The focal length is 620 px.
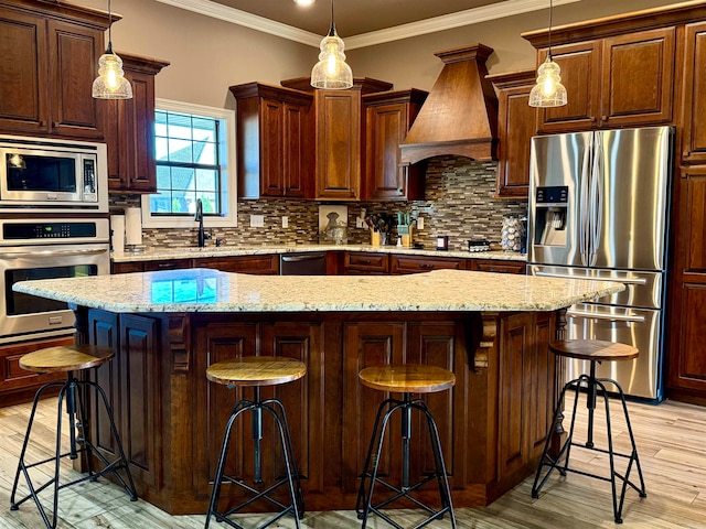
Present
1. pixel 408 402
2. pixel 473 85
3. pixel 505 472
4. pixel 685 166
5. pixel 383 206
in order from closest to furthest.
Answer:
1. pixel 408 402
2. pixel 505 472
3. pixel 685 166
4. pixel 473 85
5. pixel 383 206

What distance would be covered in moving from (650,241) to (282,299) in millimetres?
2877

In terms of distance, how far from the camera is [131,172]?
15.6 feet

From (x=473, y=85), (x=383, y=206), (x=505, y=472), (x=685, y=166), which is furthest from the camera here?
(x=383, y=206)

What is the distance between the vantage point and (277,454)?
8.63ft

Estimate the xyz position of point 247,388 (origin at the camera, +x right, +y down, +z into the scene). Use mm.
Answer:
(-441, 519, 2594)

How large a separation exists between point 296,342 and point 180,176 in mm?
3581

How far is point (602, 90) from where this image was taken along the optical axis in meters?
4.39

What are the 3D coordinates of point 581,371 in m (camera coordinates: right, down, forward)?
(1.65, 0.78, 4.48)

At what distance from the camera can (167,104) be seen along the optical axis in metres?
5.34

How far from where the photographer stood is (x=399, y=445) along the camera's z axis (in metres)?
2.65

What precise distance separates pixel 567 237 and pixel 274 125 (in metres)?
2.91

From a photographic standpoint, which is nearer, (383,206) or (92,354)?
(92,354)

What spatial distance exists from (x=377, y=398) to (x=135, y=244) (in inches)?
121

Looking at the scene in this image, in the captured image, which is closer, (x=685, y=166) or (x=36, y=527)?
(x=36, y=527)

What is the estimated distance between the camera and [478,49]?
5.43 metres

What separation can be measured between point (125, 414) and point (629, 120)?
371 centimetres

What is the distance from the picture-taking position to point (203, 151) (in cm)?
586

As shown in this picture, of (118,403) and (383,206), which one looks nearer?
(118,403)

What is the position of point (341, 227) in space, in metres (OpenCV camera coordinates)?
(-0.13, -0.40, 6.73)

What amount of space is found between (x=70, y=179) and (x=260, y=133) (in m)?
2.03

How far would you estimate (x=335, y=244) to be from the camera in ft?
21.6

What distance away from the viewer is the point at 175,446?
2.55 m
